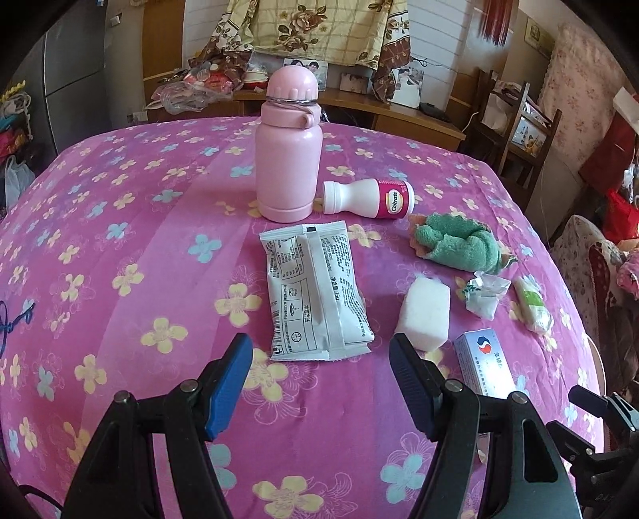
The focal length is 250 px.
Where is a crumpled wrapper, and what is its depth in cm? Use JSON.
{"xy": [485, 295], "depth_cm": 20.6}
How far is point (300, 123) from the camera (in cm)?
18.6
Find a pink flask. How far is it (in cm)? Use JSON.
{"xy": [287, 147], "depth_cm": 20.0}
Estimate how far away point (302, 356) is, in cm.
17.1
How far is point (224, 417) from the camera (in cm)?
7.1
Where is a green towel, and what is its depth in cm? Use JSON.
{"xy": [459, 241], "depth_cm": 23.8}
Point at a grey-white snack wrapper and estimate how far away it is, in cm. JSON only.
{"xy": [315, 291], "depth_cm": 18.6}
